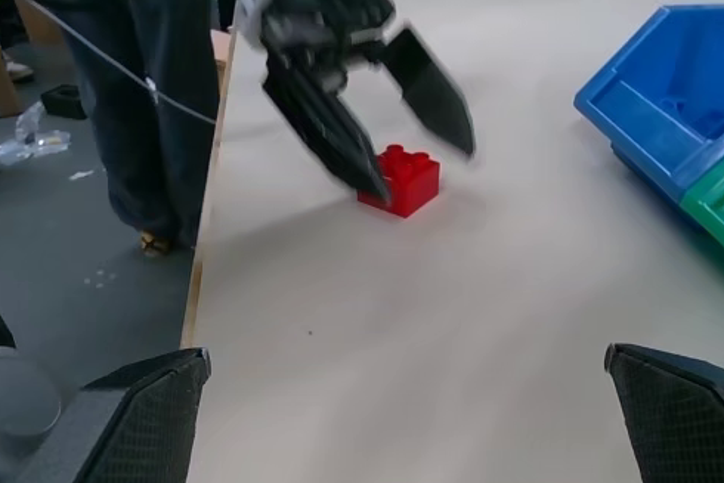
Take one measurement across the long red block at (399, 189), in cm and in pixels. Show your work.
True size: about 3.1 cm
Opposite edges: (391, 212), (413, 153)
Size in the image = sqrt((413 - 391)^2 + (212 - 153)^2) = 63 px
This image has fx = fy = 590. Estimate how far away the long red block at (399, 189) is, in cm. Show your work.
Depth = focal length * true size / size in the image = 590 * 3.1 / 63 = 29.0 cm
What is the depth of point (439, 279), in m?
0.254
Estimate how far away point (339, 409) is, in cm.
19.9
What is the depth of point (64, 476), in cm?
6.1
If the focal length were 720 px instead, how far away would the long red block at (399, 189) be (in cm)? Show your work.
Depth = focal length * true size / size in the image = 720 * 3.1 / 63 = 35.4 cm
